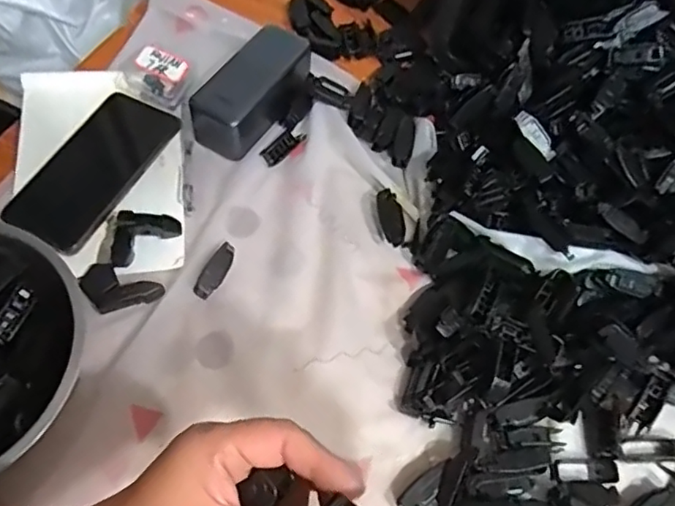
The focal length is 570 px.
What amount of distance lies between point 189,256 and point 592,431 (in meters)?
0.345

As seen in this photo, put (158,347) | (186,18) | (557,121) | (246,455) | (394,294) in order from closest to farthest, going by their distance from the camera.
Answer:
(246,455) → (158,347) → (394,294) → (557,121) → (186,18)

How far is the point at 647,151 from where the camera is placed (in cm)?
54.0

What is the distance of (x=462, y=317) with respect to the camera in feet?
1.476

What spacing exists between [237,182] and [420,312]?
204 mm

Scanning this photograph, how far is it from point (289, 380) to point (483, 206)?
21.8 centimetres

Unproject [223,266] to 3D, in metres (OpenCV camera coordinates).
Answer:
(-0.095, 0.012, 0.468)

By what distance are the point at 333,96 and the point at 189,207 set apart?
0.584 ft

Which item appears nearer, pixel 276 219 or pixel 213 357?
pixel 213 357

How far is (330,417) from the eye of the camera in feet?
1.374

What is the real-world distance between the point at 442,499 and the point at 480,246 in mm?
202

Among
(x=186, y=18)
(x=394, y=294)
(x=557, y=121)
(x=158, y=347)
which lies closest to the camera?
(x=158, y=347)

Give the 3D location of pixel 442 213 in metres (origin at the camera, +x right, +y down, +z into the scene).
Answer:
(0.086, -0.031, 0.487)

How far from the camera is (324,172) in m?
0.534

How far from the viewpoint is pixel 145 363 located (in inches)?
16.73

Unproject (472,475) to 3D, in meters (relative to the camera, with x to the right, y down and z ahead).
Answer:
(0.095, 0.158, 0.393)

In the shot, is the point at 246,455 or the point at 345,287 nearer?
the point at 246,455

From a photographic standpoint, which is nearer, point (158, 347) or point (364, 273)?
point (158, 347)

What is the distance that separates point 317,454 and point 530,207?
31.6 centimetres

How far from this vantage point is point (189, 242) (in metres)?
0.485

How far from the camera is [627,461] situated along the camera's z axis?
16.69 inches

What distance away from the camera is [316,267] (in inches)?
18.94

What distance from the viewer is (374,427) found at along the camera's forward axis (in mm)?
419
